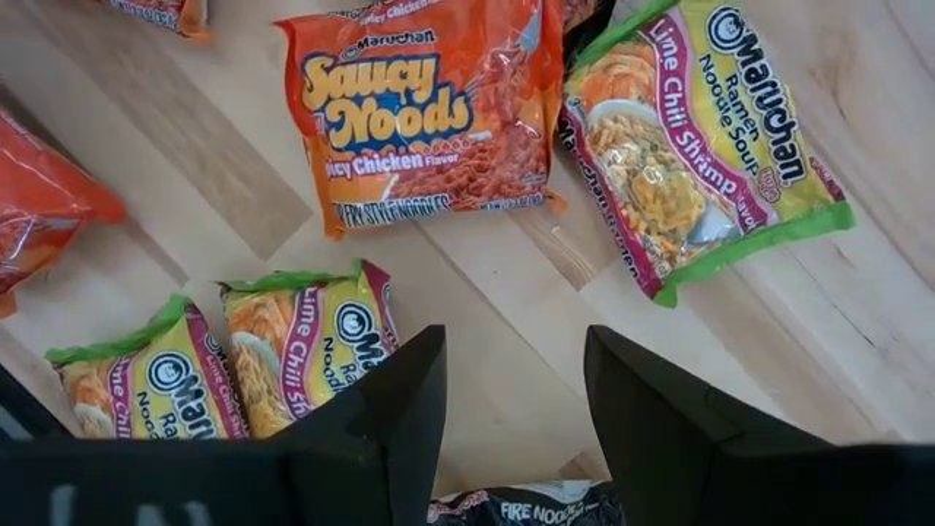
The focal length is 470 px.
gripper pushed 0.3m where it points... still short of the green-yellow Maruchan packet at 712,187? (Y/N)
N
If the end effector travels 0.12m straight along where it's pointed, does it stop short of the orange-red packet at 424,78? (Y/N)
Y
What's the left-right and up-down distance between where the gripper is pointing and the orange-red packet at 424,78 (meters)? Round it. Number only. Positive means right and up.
(-0.03, +0.06)
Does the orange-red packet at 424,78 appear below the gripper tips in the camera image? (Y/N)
N
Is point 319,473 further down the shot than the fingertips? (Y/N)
Y
